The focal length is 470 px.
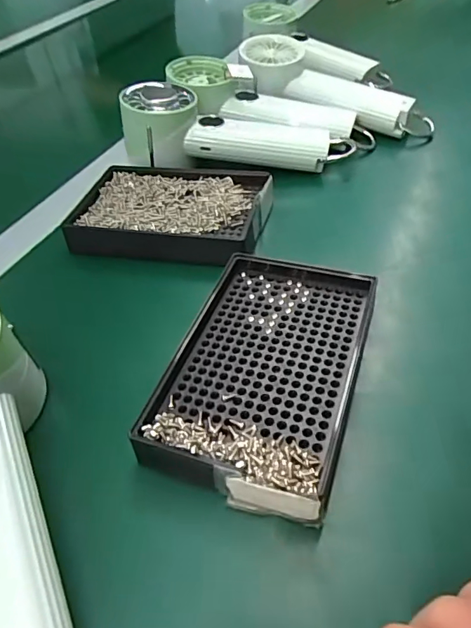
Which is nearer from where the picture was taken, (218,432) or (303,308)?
(218,432)

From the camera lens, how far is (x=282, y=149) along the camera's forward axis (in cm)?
38.8

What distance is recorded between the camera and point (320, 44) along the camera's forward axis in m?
0.528

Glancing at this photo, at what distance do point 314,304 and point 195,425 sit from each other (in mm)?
102

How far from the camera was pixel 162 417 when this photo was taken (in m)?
0.222

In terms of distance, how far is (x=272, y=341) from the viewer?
10.01 inches

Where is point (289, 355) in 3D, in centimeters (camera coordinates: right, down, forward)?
(2.9, 2.2, 24.6)

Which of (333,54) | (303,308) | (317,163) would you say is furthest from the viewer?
(333,54)

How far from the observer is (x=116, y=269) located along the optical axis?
33.8 cm

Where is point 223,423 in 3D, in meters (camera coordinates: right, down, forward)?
(-0.006, 0.052, 0.221)

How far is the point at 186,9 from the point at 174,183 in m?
1.191

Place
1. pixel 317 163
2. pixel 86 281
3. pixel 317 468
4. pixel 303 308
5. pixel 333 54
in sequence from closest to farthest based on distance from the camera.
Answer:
pixel 317 468, pixel 303 308, pixel 86 281, pixel 317 163, pixel 333 54

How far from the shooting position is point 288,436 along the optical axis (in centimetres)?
21.3

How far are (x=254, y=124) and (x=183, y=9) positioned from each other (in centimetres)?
113.7

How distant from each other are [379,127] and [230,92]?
0.141 m

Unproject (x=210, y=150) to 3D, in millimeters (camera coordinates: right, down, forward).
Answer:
(-21, -140, 397)

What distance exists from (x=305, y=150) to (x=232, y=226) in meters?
0.106

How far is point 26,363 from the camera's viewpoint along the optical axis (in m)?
0.237

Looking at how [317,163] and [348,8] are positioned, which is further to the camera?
[348,8]

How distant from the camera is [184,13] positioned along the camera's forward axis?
1.322 metres

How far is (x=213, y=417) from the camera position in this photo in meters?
0.224

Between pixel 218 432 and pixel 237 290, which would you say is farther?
pixel 237 290

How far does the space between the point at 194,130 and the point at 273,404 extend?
26.1 cm
